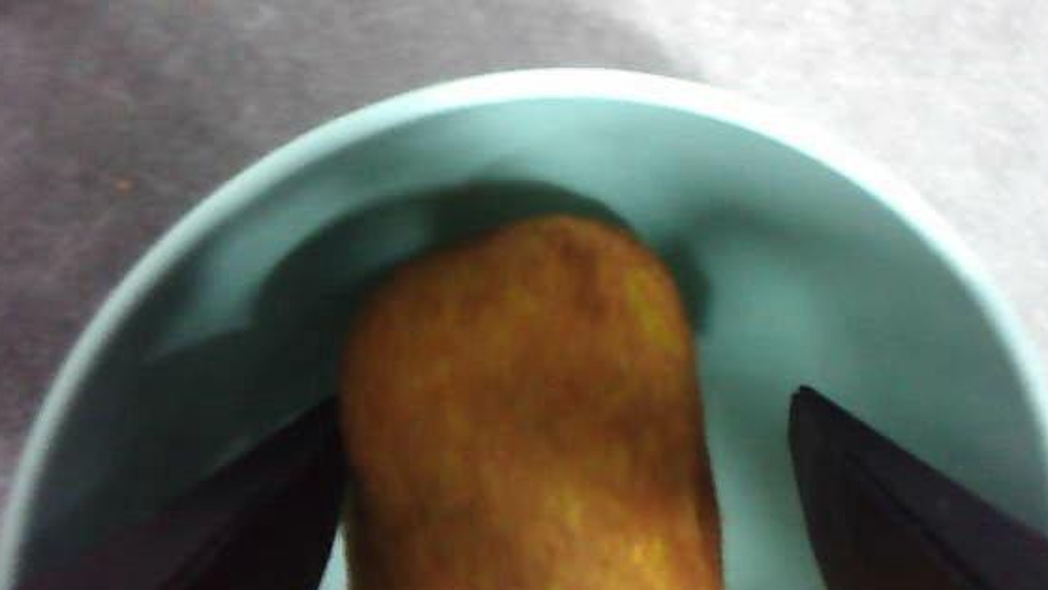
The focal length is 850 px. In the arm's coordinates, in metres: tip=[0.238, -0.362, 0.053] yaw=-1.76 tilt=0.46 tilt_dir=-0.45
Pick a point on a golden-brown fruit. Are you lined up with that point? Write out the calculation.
Golden-brown fruit: at (532, 512)
Going straight down, the gripper lands at: (580, 416)
Gap right in the picture: about -0.009 m
Gap up in the picture: about -0.008 m
Picture right, in the arm's axes = (cos(yaw), sin(yaw)) = (cos(-1.76), sin(-1.76)) = (-0.188, -0.982)
Picture up, in the arm's axes = (-sin(yaw), cos(yaw)) = (0.982, -0.188)
Move = gap right * picture right + gap up * picture up = -0.009 * (-0.188, -0.982) + (-0.008) * (0.982, -0.188) = (-0.006, 0.010) m
Target = tip + move = (0.238, -0.362) + (-0.006, 0.010) = (0.232, -0.352) m
Distance to move = sqrt((-0.006)^2 + 0.010^2) = 0.012 m
Lined up (within 0.02 m)? 0.012 < 0.02, so yes
